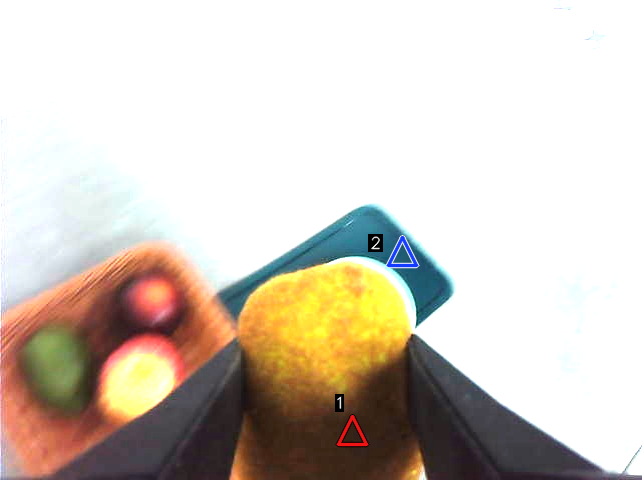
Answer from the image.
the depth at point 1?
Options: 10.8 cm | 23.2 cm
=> 10.8 cm
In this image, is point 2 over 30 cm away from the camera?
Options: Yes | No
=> Yes
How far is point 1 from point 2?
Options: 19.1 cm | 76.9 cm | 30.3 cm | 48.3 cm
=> 48.3 cm
